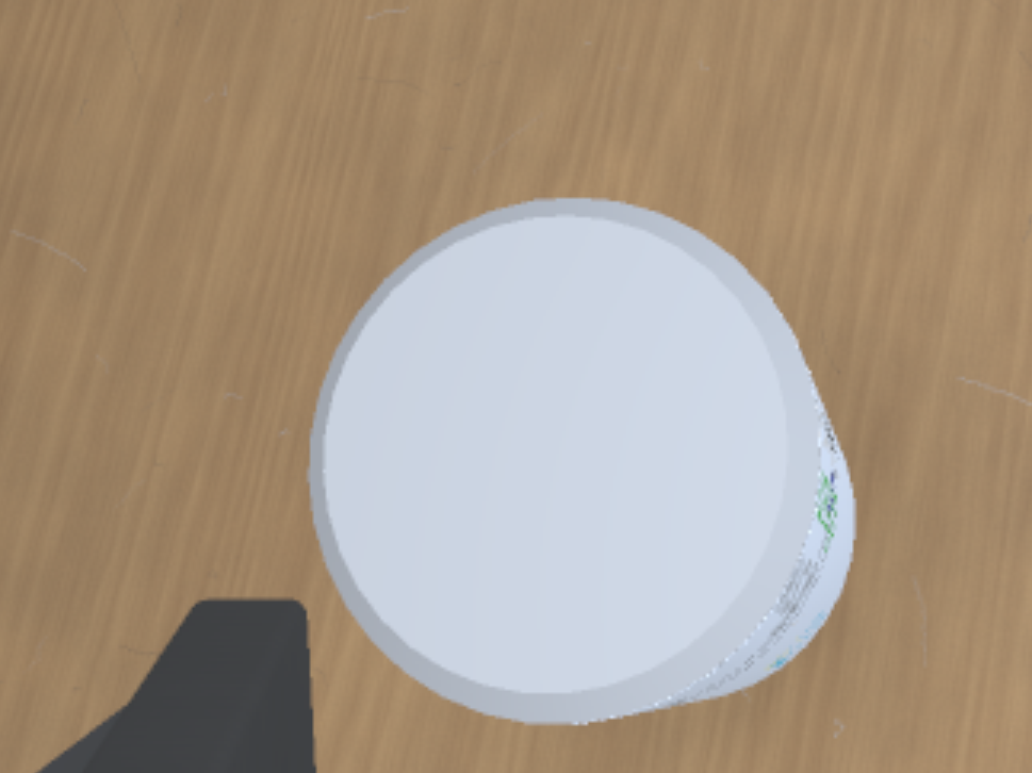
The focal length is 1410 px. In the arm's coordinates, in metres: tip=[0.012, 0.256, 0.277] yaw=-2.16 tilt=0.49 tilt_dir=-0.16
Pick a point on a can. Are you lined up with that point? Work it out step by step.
Can: at (579, 467)
Where the gripper would land: (846, 671)
Error right in the image ≈ -0.028 m
Error up in the image ≈ 0.028 m
Image right, in the arm's axes = (cos(yaw), sin(yaw)) = (cos(-2.16), sin(-2.16)) = (-0.556, -0.831)
Image up, in the arm's axes = (-sin(yaw), cos(yaw)) = (0.831, -0.556)
Move = error right * image right + error up * image up = -0.028 * (-0.556, -0.831) + 0.028 * (0.831, -0.556) = (0.039, 0.008) m
Target = tip + move = (0.012, 0.256) + (0.039, 0.008) = (0.051, 0.264) m
Length of the move = sqrt(0.039^2 + 0.008^2) = 0.040 m
Lined up (within 0.02 m)? 0.040 >= 0.02, so no
